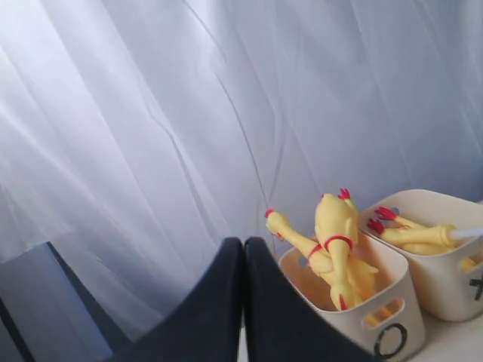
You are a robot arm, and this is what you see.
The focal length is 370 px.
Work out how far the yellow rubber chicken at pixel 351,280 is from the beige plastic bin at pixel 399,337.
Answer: ~11.5 cm
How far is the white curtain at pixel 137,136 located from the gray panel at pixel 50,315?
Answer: ~62.5 cm
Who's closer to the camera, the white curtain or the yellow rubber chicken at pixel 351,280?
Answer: the yellow rubber chicken
